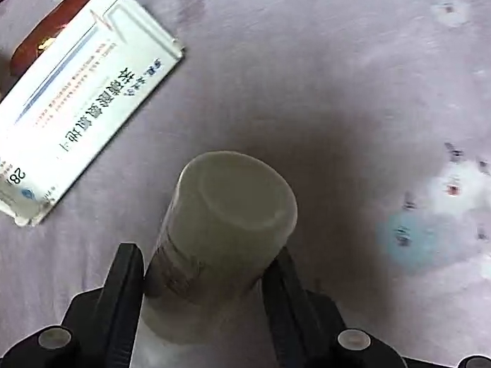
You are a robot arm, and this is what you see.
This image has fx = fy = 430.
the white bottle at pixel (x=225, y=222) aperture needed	27 mm
